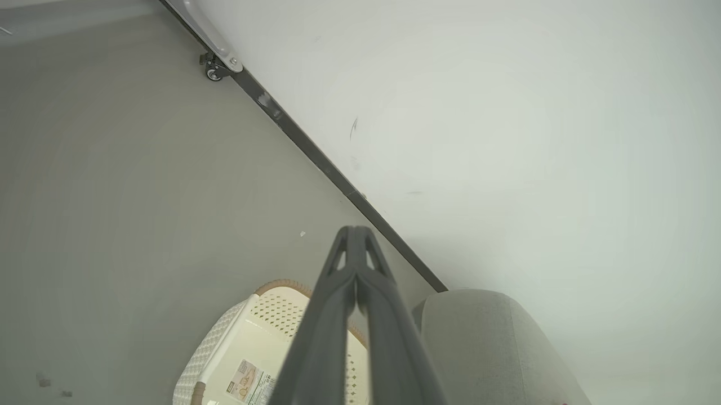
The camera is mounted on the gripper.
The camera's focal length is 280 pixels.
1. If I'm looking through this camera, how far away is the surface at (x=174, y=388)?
I'd say 37.2 cm.
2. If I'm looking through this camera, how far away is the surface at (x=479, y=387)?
I'd say 52.8 cm.
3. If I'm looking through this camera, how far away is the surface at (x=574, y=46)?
I'd say 50.0 cm.
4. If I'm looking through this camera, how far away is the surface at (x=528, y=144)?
I'd say 63.6 cm.
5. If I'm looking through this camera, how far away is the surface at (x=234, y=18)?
I'd say 60.4 cm.
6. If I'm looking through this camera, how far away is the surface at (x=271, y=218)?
I'd say 62.0 cm.
